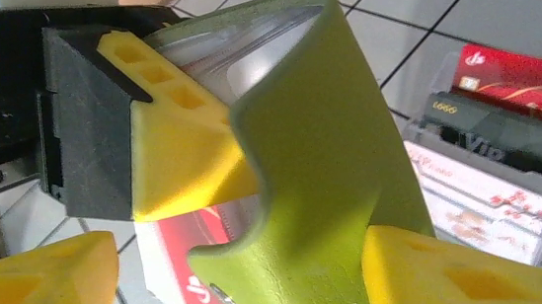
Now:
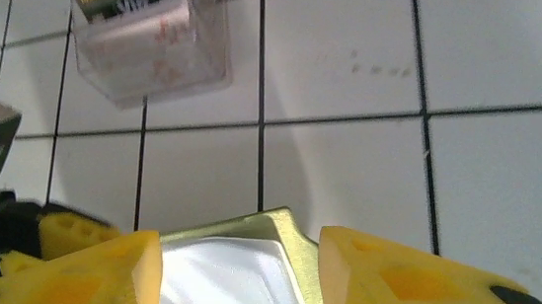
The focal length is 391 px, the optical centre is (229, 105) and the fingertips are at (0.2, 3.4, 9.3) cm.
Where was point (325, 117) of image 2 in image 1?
out of view
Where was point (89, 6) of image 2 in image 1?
[436, 115]
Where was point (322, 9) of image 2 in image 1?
out of view
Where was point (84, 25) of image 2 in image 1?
[415, 123]
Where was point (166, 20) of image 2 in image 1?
[526, 197]
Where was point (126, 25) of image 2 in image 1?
[459, 162]
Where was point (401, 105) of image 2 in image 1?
out of view
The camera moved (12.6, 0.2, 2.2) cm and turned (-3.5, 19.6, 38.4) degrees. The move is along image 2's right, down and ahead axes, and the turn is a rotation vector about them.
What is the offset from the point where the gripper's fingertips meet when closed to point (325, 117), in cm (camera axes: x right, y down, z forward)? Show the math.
Same point in image 1: out of view, so can't triangulate
Depth by eye ≈ 24.5 cm
Right of the camera = (x - centre x) * depth / focal length = (325 - 229) * 24.5 / 391 = 6.0 cm
Down from the camera = (y - centre y) * depth / focal length = (117 - 105) * 24.5 / 391 = 0.8 cm
Offset = (right, down, depth) - fingertips = (6.0, 0.8, 24.5) - (0.2, 3.4, 9.3) = (5.8, -2.6, 15.2) cm
Between the fingers? no
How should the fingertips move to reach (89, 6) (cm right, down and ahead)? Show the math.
Same point in image 1: (436, 115)
Lens distortion: small
Without the rotation = (436, 115) rotated by (3.5, -19.6, -38.4) degrees = (255, 15)
Parallax in x = 255 - 89 = 166 px
Pixels from centre = 255 - 229 = 26 px
Depth = (focal length * move right - pixels from centre * move ahead) / parallax = (391 * 12.6 - 26 * 2.2) / 166 = (4926.6 - 57.2) / 166 = 4869.4 / 166 = 29.3 cm
Right of the camera = (x - centre x) * depth / focal length = (89 - 229) * 29.3 / 391 = -10.5 cm
Down from the camera = (y - centre y) * depth / focal length = (6 - 105) * 29.3 / 391 = -7.4 cm
Offset = (right, down, depth) - fingertips = (-10.5, -7.4, 29.3) - (0.2, 3.4, 9.3) = (-10.7, -10.8, 20.0) cm
Between the fingers? no
